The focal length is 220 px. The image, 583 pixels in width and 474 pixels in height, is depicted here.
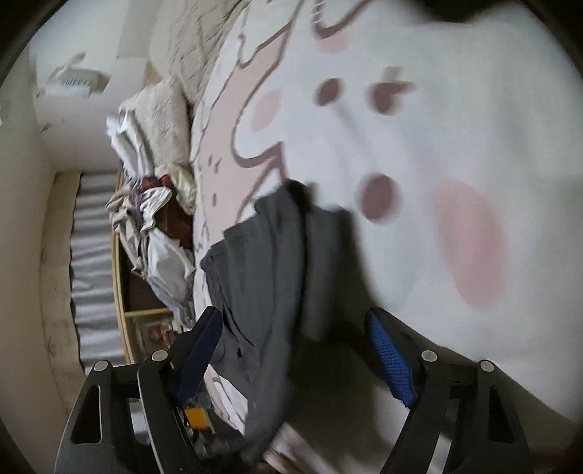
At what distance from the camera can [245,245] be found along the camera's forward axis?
8.52 inches

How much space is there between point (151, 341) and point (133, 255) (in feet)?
1.713

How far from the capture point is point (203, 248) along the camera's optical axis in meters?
0.452

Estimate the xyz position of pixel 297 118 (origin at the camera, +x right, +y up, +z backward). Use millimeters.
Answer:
(3, 99, -148)

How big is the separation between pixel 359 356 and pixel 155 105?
0.716 m

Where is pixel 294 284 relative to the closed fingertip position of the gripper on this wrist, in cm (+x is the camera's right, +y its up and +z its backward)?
(-0.1, 1.8, 0.9)

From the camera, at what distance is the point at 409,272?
8.5 cm

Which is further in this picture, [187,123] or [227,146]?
[187,123]

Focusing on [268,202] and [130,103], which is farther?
[130,103]

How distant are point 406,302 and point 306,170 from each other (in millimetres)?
102

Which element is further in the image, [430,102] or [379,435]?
[379,435]

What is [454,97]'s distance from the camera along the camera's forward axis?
5.5 cm

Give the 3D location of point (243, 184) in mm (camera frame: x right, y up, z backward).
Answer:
(-55, 73, -237)

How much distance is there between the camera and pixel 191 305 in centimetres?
59.9

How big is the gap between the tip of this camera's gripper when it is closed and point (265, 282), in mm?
63

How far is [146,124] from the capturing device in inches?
18.75

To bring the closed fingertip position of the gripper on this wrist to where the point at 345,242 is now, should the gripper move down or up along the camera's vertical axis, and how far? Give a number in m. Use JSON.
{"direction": "up", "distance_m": 0.041}

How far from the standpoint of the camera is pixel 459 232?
6.5 cm

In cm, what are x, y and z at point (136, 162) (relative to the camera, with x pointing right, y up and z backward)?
(-49.2, 27.5, -53.7)

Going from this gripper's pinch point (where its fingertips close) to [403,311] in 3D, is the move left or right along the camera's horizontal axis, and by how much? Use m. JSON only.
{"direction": "right", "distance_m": 0.046}

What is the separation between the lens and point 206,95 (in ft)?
1.344

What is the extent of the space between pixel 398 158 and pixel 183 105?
0.647 m

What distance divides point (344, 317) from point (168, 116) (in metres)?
0.664

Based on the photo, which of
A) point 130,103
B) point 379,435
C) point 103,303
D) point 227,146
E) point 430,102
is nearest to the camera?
point 430,102

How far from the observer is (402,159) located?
8.3cm

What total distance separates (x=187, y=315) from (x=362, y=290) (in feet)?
2.004

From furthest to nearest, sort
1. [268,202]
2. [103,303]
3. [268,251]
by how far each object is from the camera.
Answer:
[103,303] > [268,251] > [268,202]
